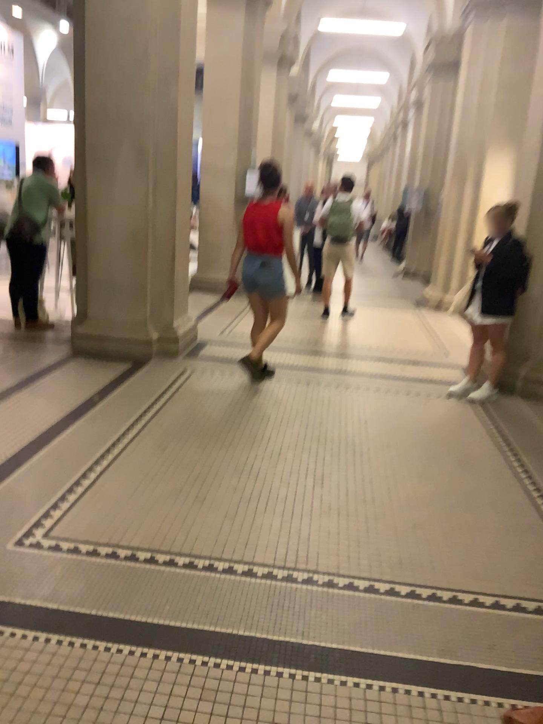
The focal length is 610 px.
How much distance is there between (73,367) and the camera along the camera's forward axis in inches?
189

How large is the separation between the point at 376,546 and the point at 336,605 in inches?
18.4

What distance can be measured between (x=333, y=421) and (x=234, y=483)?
1194mm

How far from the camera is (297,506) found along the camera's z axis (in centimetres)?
296

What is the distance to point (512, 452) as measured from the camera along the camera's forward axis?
3.75 metres

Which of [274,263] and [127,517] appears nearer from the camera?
[127,517]

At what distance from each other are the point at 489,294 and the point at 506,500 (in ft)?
6.30

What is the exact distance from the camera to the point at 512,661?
205cm

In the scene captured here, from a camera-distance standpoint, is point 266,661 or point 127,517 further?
point 127,517

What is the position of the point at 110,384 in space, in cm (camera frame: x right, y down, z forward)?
(-119, 23, 450)

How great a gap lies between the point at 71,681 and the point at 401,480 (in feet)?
6.59

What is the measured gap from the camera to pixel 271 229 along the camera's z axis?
4531 millimetres

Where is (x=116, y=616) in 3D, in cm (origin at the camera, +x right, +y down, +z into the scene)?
(-54, 91, 211)

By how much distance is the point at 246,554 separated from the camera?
2531 millimetres

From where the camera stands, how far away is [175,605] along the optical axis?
85.7 inches

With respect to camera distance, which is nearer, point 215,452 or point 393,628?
point 393,628

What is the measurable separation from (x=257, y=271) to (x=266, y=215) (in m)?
0.42

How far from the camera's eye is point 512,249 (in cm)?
443

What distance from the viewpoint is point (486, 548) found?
2.71 meters

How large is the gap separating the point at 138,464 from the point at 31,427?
2.77 ft

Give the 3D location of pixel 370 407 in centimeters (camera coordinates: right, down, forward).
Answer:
(74, 40, 449)

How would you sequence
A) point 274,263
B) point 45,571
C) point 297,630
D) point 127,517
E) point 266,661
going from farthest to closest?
point 274,263 > point 127,517 > point 45,571 > point 297,630 > point 266,661

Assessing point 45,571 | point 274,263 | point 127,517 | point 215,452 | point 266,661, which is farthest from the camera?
point 274,263
